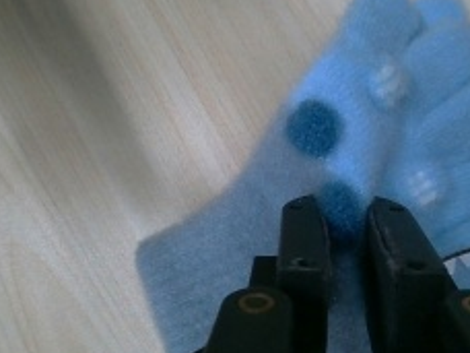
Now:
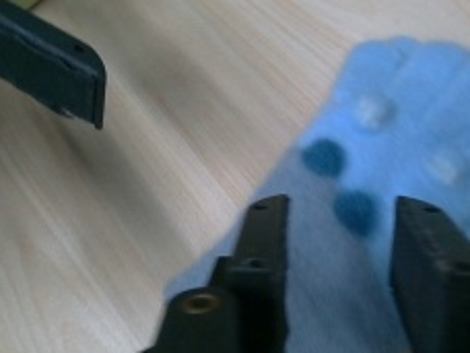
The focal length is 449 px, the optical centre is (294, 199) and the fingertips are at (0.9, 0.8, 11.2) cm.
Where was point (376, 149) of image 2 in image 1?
[377, 134]
